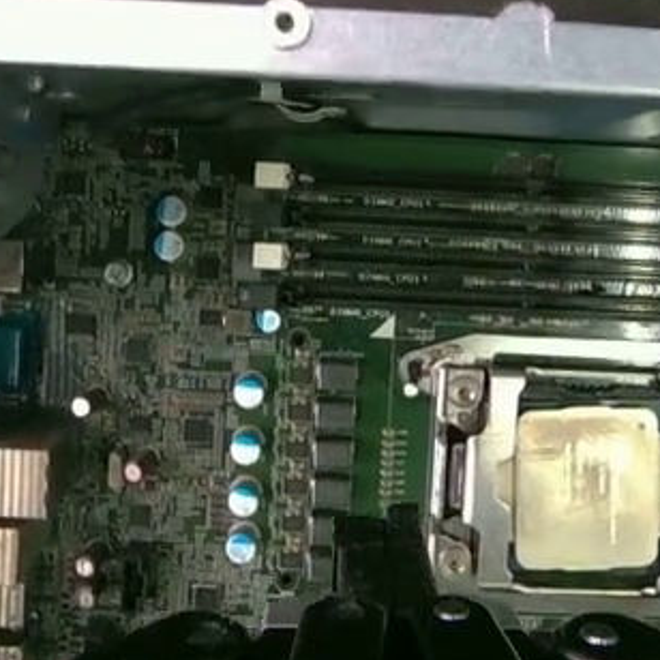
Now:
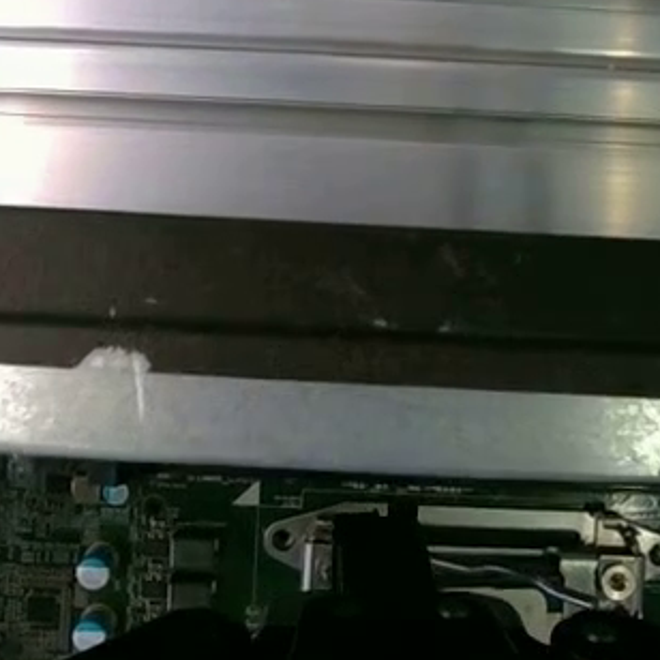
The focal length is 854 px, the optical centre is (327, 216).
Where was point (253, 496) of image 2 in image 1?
[389, 329]
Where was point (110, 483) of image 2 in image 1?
[269, 307]
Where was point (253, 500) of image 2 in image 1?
[389, 333]
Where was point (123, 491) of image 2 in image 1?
[275, 319]
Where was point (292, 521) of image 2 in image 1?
[425, 351]
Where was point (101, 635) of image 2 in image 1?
[255, 452]
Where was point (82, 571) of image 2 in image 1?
[239, 391]
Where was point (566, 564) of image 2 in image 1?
out of view
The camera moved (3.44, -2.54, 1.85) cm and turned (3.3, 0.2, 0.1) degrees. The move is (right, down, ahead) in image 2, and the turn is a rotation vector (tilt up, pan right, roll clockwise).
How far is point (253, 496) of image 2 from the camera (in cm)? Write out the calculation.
Match in image 1: (389, 329)
Lens distortion: small
Corrected for the turn = (389, 329) rotated by (-3.3, -0.2, -0.1) degrees = (387, 379)
Shift in x = 387 - 253 = 134 px
Pixels from centre = 387 - 327 = 60 px
Depth = (focal length * move right - pixels from centre * move ahead) / shift = (854 * 3.44 - 60 * 1.85) / 134 = (2937.76 - 111) / 134 = 2826.76 / 134 = 21.1 cm
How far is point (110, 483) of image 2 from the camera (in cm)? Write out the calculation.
Match in image 1: (269, 307)
Lens distortion: small
Corrected for the turn = (269, 307) rotated by (-3.3, -0.2, -0.1) degrees = (266, 357)
Shift in x = 266 - 110 = 156 px
Pixels from centre = 266 - 327 = -61 px
Depth = (focal length * move right - pixels from centre * move ahead) / shift = (854 * 3.44 - (-61) * 1.85) / 156 = (2937.76 - (-112.85)) / 156 = 3050.61 / 156 = 19.6 cm
